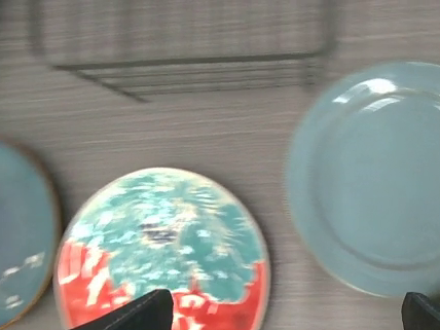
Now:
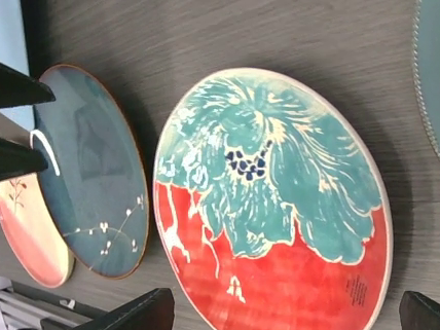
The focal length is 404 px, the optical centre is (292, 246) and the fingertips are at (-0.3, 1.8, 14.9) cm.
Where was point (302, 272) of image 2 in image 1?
[194, 313]
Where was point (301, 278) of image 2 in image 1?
[193, 317]
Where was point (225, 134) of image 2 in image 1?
[145, 210]
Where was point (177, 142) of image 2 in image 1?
[95, 212]
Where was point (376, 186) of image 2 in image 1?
[261, 249]
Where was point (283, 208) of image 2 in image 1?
[185, 265]
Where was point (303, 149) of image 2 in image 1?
[210, 225]
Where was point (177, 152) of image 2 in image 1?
[93, 220]
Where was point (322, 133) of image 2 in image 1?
[225, 215]
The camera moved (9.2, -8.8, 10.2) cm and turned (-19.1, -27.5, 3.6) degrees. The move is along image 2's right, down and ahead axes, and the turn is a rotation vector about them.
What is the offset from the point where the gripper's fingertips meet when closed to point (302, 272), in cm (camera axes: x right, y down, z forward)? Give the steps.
Match in image 1: (194, 313)
Lens distortion: small
Corrected for the turn = (194, 313) rotated by (19.1, 27.5, -3.6) degrees = (394, 174)
Parallax in y = 174 - 272 = -98 px
Pixels from centre = 174 - 246 = -72 px
Depth = (focal length * move down - pixels from centre * move ahead) / parallax = (404 * (-8.8) - (-72) * 10.2) / (-98) = (-3555.2 - (-734.4)) / (-98) = -2820.8 / (-98) = 28.8 cm
Right of the camera = (x - centre x) * depth / focal length = (302 - 292) * 28.8 / 404 = 0.7 cm
Down from the camera = (y - centre y) * depth / focal length = (272 - 246) * 28.8 / 404 = 1.9 cm
From the fingertips = (right, down, depth) - fingertips = (0.7, 1.9, 28.8) - (-0.3, 1.8, 14.9) = (1.0, 0.1, 13.9) cm
Between the fingers? no
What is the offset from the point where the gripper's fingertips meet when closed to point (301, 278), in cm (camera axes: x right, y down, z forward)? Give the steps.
Match in image 1: (193, 317)
Lens distortion: small
Corrected for the turn = (193, 317) rotated by (19.1, 27.5, -3.6) degrees = (393, 178)
Parallax in y = 178 - 278 = -100 px
Pixels from centre = 178 - 246 = -68 px
Depth = (focal length * move down - pixels from centre * move ahead) / parallax = (404 * (-8.8) - (-68) * 10.2) / (-100) = (-3555.2 - (-693.6)) / (-100) = -2861.6 / (-100) = 28.6 cm
Right of the camera = (x - centre x) * depth / focal length = (301 - 292) * 28.6 / 404 = 0.6 cm
Down from the camera = (y - centre y) * depth / focal length = (278 - 246) * 28.6 / 404 = 2.3 cm
From the fingertips = (right, down, depth) - fingertips = (0.6, 2.3, 28.6) - (-0.3, 1.8, 14.9) = (0.9, 0.5, 13.7) cm
Between the fingers? no
